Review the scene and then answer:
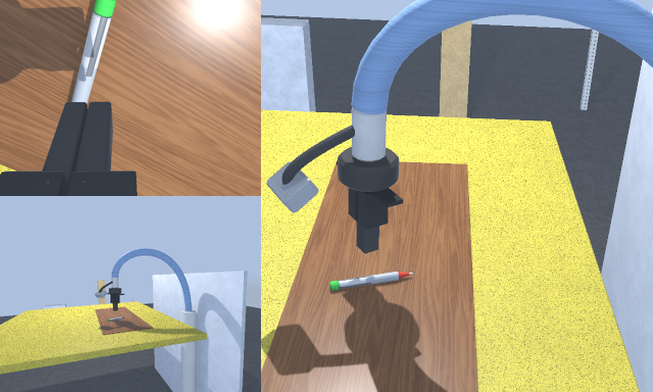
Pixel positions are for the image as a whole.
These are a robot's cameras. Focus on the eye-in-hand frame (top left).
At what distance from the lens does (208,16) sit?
15.1cm

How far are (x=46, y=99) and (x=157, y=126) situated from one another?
0.317 feet

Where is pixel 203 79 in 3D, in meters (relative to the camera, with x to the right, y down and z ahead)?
(0.055, -0.014, 0.178)

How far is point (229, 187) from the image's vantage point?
255mm

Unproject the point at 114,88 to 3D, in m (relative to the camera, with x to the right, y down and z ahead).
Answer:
(-0.013, -0.008, 0.180)

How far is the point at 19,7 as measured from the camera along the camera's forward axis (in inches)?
5.64

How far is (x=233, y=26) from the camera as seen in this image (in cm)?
15.5

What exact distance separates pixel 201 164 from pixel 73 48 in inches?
6.44

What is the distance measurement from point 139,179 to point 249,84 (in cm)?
14.0

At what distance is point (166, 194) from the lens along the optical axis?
26.0 centimetres

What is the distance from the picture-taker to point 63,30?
0.153 m

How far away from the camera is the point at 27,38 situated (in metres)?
0.155

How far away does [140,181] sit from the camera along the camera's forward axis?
24.7 centimetres
